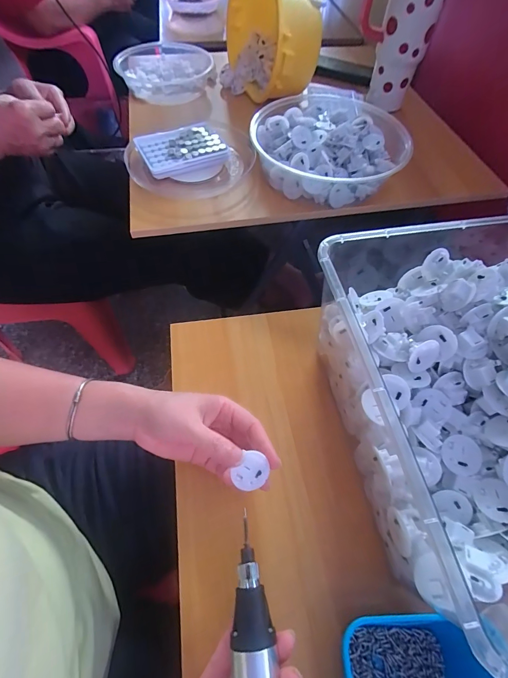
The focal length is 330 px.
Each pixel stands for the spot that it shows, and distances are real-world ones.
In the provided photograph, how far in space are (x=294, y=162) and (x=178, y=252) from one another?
0.933 ft

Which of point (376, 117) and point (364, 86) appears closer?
point (376, 117)

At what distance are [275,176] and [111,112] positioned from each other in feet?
3.330

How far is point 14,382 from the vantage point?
29.4 cm

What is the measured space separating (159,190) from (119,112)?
92.1 centimetres

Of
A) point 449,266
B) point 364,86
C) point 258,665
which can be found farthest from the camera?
point 364,86

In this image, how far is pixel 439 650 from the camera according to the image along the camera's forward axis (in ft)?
0.856

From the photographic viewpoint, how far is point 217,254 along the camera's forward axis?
0.681 meters

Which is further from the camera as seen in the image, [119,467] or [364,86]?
[364,86]

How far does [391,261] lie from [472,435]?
0.194m

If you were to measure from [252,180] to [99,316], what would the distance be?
0.640 m

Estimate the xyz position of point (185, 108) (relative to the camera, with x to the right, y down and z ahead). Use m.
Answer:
(-0.146, -0.494, 0.705)

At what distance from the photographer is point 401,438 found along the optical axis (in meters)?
0.275

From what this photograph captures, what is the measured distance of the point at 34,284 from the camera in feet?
2.067

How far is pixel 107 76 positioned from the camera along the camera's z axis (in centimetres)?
118.9

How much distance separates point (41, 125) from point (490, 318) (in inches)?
26.98

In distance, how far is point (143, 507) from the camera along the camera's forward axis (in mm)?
384

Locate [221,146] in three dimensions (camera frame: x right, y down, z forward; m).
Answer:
(-0.052, -0.311, 0.533)

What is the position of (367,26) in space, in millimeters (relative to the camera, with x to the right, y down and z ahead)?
(229, -631, 665)

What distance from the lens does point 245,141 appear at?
581 millimetres

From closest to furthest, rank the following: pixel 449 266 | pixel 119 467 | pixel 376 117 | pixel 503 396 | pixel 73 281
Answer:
pixel 503 396 → pixel 449 266 → pixel 119 467 → pixel 376 117 → pixel 73 281

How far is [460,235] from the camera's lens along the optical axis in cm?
37.3

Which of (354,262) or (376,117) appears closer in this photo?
(354,262)
